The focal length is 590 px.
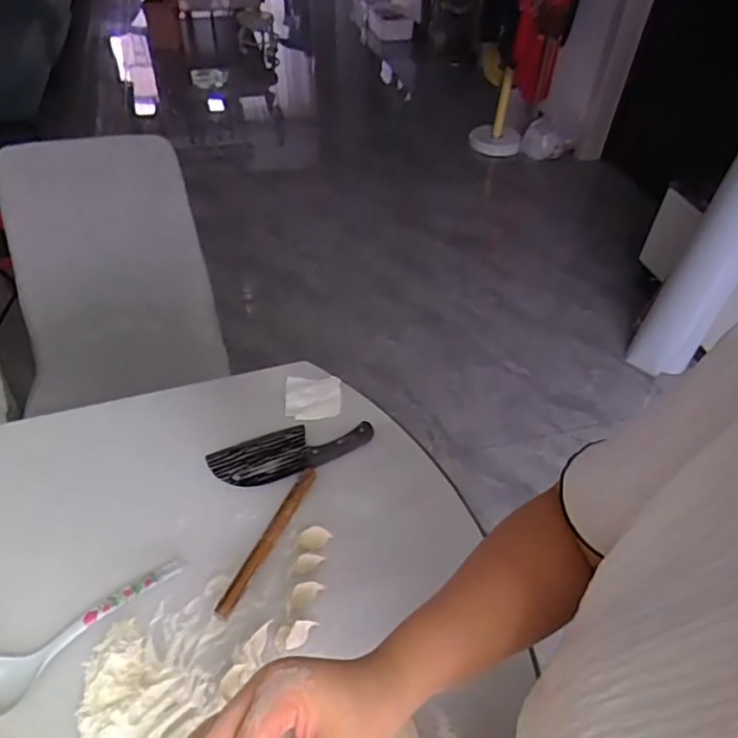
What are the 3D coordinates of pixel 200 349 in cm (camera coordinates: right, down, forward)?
(-43.6, -5.0, 151.6)

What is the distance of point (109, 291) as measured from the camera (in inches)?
57.61

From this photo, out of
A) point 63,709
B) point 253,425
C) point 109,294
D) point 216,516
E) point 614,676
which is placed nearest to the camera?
point 614,676

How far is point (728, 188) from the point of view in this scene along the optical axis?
1951 millimetres

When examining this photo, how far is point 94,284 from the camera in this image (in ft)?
4.752

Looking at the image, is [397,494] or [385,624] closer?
[385,624]

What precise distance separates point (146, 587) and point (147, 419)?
0.313 metres

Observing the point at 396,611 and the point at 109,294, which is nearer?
the point at 396,611

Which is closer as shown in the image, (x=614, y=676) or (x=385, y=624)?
(x=614, y=676)

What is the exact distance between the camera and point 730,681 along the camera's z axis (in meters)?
0.234

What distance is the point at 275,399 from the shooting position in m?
0.989

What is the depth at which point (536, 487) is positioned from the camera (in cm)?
186.8

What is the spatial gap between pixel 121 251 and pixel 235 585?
1.004 meters

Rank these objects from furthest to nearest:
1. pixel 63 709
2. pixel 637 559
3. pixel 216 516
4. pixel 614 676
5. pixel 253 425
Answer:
pixel 253 425 → pixel 216 516 → pixel 63 709 → pixel 637 559 → pixel 614 676

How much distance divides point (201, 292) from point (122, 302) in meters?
0.195

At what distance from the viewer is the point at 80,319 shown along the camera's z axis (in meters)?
1.498

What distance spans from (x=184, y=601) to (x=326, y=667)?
0.483 metres

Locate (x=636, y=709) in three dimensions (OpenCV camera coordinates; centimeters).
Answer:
(12.3, 15.7, 27.0)

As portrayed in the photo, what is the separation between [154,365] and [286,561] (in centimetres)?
86.5

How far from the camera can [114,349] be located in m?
1.557

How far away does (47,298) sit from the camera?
1452mm

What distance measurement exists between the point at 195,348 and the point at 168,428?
1.916 feet

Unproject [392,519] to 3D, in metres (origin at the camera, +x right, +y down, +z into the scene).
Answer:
(0.034, 0.218, 0.849)
